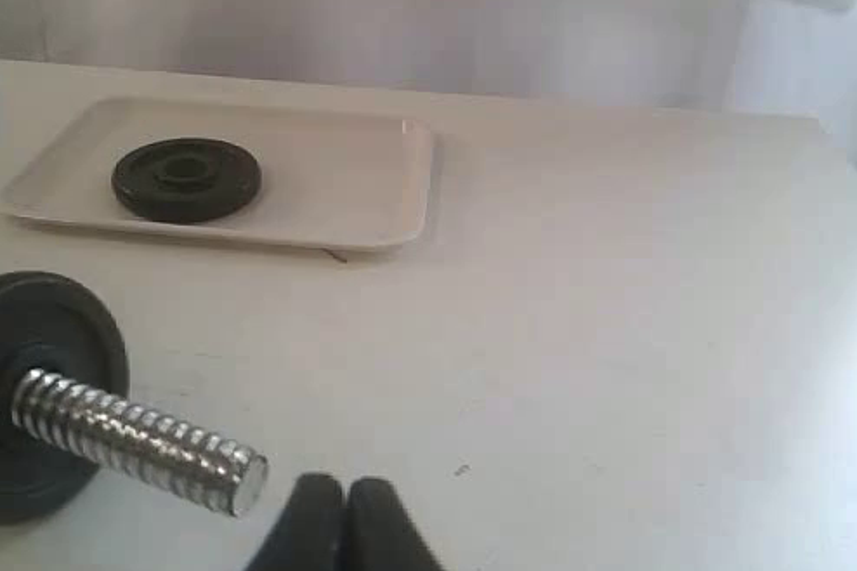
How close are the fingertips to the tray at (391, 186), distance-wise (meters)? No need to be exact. 0.45 m
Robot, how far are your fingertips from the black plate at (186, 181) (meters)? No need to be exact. 0.43 m
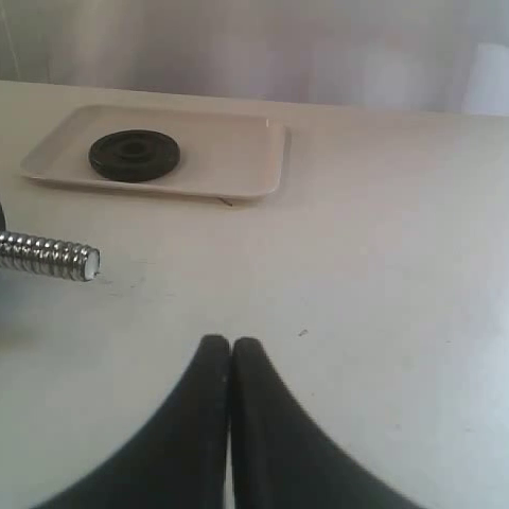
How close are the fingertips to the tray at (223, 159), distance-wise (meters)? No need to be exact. 0.45 m
